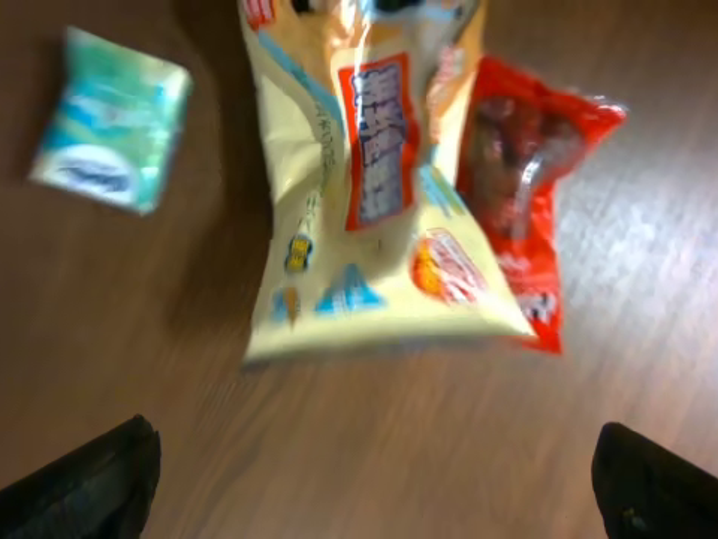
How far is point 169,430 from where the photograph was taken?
0.30m

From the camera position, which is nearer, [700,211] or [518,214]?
[518,214]

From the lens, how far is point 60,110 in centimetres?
24.9

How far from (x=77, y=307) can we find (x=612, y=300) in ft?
1.14

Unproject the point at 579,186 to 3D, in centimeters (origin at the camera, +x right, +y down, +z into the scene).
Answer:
(15.0, -5.7, 32.5)

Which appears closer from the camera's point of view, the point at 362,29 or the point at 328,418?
the point at 362,29

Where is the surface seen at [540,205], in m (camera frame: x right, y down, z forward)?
(0.100, -0.035, 0.263)

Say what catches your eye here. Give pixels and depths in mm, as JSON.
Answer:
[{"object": "red packet", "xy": [536, 178], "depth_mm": 259}, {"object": "small green pack", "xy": [109, 122], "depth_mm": 249}]

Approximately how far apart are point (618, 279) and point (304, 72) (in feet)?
0.83

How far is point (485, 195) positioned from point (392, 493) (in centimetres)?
20.8

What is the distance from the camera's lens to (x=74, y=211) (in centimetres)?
27.8

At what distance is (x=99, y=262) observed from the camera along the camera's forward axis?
28.4cm

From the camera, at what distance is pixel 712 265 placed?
349mm

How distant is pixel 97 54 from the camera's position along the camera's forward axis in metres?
0.25

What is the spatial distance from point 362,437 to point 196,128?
0.22 meters

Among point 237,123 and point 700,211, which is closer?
point 237,123

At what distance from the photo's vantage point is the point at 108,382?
0.29 meters

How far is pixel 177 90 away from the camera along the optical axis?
258 millimetres
